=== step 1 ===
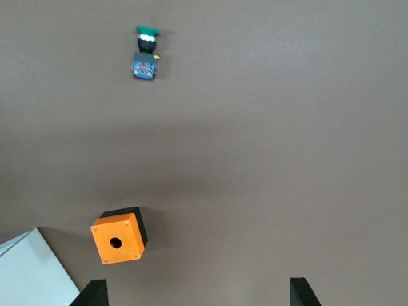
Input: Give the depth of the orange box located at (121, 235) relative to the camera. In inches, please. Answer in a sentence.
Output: The depth is 21.4 inches.
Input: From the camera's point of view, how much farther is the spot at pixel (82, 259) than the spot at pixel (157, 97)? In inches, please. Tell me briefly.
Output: About 3.3 inches.
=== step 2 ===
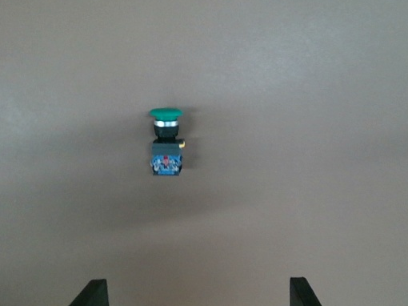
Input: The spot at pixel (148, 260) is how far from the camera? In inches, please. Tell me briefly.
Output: Depth: 17.0 inches.
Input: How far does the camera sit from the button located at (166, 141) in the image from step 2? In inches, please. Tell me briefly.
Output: Maybe 14.9 inches.
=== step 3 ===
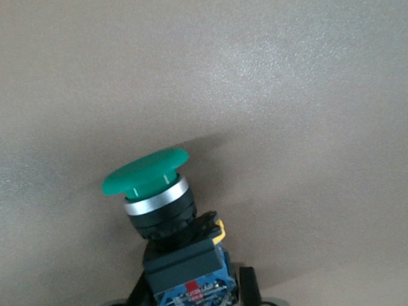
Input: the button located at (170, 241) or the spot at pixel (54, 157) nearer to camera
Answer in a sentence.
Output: The button located at (170, 241) is in front.
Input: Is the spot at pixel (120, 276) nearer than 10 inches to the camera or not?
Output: Yes
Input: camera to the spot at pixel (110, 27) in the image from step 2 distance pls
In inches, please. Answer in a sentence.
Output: The depth is 14.7 inches.
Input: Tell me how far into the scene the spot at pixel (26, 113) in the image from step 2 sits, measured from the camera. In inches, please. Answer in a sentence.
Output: I'd estimate 15.7 inches.
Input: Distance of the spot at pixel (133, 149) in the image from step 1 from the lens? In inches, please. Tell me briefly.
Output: 22.5 inches, roughly.
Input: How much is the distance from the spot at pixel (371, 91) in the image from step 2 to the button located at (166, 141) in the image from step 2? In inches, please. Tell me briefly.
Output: Looks like 10.1 inches.
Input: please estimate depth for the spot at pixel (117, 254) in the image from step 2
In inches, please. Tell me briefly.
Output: 17.0 inches from the camera.
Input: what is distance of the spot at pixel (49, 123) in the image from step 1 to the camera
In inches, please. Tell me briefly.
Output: 22.5 inches, roughly.
